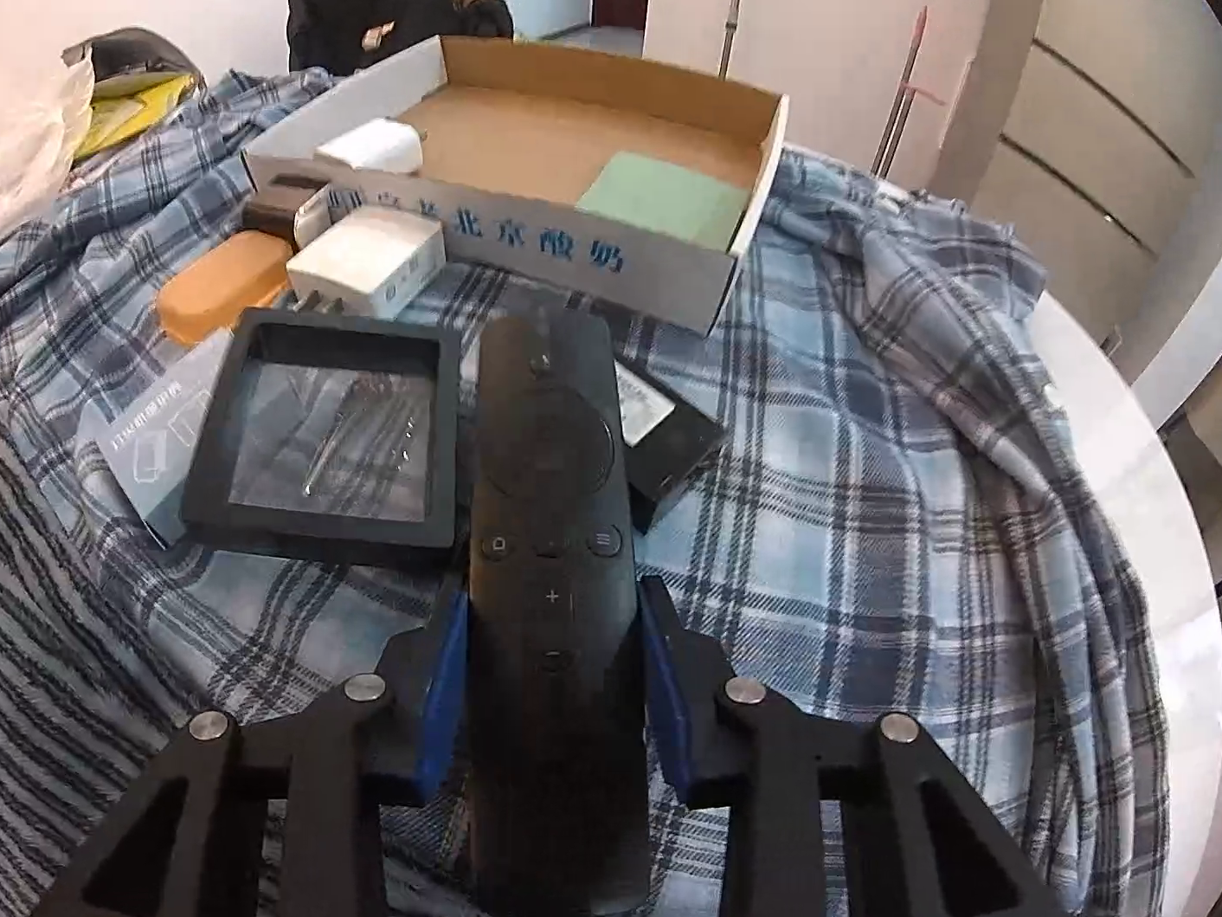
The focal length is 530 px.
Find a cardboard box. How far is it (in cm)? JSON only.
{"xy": [523, 125], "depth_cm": 27.2}
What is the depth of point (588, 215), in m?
0.162
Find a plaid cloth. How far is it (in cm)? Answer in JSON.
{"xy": [893, 532], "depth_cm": 13.7}
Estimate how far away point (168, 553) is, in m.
0.129
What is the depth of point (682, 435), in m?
0.140
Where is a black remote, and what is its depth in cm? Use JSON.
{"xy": [556, 692], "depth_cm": 9.1}
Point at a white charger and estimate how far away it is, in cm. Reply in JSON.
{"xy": [374, 258], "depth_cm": 17.8}
